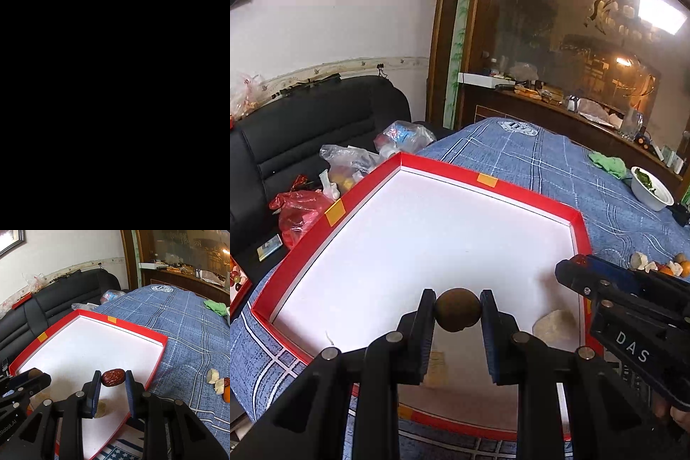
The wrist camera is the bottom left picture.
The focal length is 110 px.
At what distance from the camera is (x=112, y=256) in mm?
1025

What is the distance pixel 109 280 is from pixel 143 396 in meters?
1.15

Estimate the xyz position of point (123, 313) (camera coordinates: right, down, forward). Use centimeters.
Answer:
(2.5, -9.2, 30.8)

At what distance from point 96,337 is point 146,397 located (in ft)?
0.58

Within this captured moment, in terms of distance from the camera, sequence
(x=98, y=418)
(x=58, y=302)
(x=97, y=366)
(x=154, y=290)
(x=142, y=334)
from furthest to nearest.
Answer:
(x=58, y=302) > (x=154, y=290) > (x=142, y=334) > (x=97, y=366) > (x=98, y=418)

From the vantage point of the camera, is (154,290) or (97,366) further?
(154,290)

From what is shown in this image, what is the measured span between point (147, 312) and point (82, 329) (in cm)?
18.8

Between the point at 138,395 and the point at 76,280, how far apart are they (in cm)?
107.6

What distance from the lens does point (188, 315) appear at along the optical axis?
0.27 m

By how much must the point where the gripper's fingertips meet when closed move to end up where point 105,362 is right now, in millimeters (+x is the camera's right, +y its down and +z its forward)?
(-13, -10, 54)

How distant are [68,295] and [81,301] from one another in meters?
0.14

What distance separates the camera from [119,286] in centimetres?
110.4

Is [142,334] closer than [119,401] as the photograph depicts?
No

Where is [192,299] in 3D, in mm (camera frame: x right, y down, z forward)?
(340, -197, 355)

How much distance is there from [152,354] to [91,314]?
0.18 metres

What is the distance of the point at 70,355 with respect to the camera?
19.8 cm

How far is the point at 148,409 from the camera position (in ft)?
0.20

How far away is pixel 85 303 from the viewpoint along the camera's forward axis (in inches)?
36.13

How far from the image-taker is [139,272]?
41.25 inches

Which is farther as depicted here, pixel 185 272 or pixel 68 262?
pixel 68 262

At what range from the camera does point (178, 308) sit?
0.31 meters

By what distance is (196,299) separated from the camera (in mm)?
353

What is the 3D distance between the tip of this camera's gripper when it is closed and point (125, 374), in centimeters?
2.4

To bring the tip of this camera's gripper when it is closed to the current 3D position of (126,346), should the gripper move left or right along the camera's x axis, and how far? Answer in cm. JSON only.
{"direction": "right", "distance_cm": 2.4}

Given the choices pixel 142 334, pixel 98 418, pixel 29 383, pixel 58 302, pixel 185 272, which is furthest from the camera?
pixel 58 302

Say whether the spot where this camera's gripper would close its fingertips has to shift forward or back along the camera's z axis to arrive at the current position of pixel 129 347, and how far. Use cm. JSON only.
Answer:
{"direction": "forward", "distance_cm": 7.3}

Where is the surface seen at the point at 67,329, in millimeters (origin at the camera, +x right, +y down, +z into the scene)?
(-123, -41, 260)
